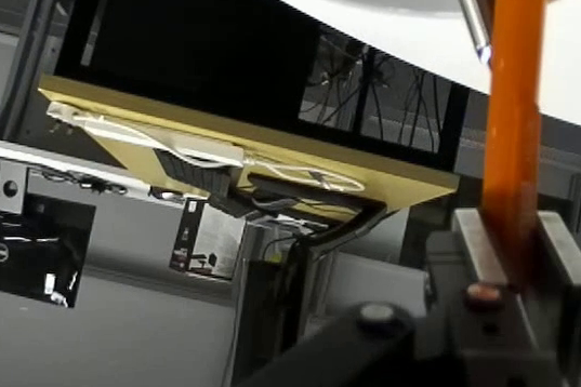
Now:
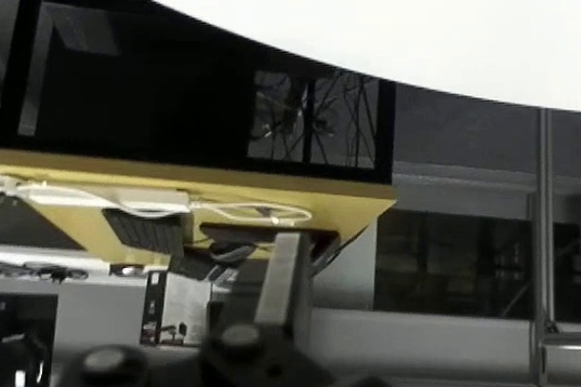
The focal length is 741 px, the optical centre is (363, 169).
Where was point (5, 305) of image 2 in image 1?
[44, 208]
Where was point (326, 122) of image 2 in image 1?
[383, 73]
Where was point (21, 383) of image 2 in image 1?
[50, 285]
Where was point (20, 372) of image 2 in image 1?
[50, 275]
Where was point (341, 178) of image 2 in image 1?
[401, 159]
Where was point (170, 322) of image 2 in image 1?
[201, 251]
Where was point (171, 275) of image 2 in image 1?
[208, 206]
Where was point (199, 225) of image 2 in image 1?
[247, 174]
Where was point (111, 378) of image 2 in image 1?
on the gripper
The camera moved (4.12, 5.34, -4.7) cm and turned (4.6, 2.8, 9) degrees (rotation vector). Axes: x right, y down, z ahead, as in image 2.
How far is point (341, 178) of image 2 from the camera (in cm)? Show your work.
In image 1: (401, 159)
Lens distortion: small
Corrected for the turn = (401, 159) rotated by (-4.6, -2.8, -9) degrees = (368, 215)
Disparity in y = 215 - 178 = 37 px
Pixels from centre = 215 - 169 = 46 px
Depth = (focal length * move down - pixels from centre * move ahead) / disparity = (741 * 5.34 - 46 * (-4.7)) / 37 = (3956.94 - (-216.2)) / 37 = 4173.14 / 37 = 112.8 cm
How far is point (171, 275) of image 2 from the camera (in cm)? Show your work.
In image 1: (208, 206)
Lens distortion: small
Corrected for the turn = (208, 206) rotated by (-4.6, -2.8, -9) degrees = (181, 294)
Disparity in y = 294 - 275 = 19 px
Pixels from centre = 294 - 169 = 125 px
Depth = (focal length * move down - pixels from centre * move ahead) / disparity = (741 * 5.34 - 125 * (-4.7)) / 19 = (3956.94 - (-587.5)) / 19 = 4544.44 / 19 = 239.2 cm
